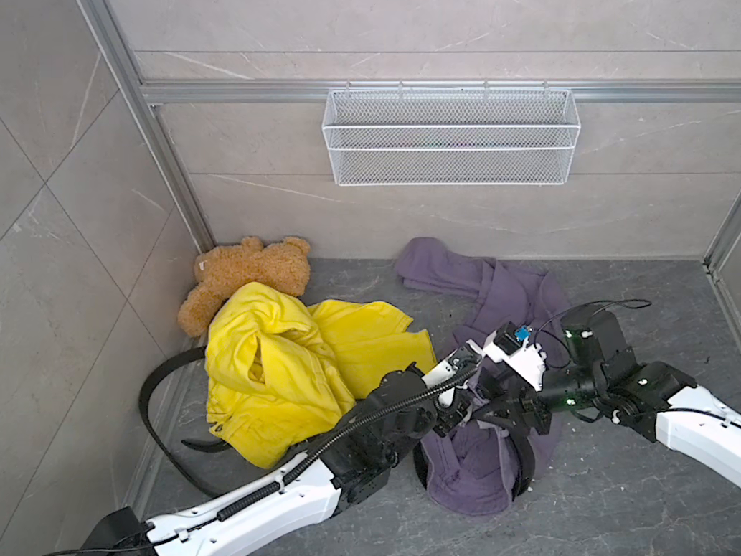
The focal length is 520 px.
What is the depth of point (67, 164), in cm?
77.5
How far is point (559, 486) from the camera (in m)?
0.90
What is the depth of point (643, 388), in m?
0.59
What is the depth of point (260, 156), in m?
1.05
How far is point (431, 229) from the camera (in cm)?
119.8
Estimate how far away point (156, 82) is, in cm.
92.7
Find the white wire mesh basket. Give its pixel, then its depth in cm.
(384, 148), 95.1 cm
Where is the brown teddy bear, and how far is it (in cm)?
(286, 265), 108.8 cm
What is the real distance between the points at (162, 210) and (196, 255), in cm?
15.8
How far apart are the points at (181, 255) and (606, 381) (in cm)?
91.4
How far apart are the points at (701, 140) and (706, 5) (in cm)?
26.4
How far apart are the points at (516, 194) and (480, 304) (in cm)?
25.1
